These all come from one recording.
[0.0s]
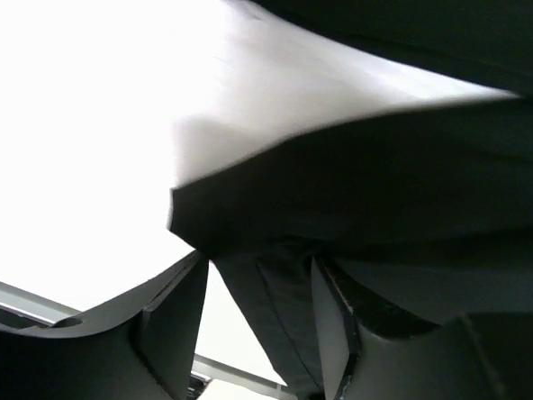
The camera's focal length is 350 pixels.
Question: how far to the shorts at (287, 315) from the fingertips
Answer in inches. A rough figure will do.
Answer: 2

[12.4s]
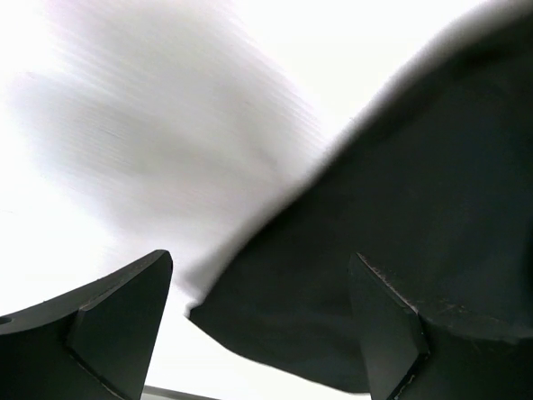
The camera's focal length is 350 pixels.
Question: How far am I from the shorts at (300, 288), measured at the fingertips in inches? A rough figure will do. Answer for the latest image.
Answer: 4

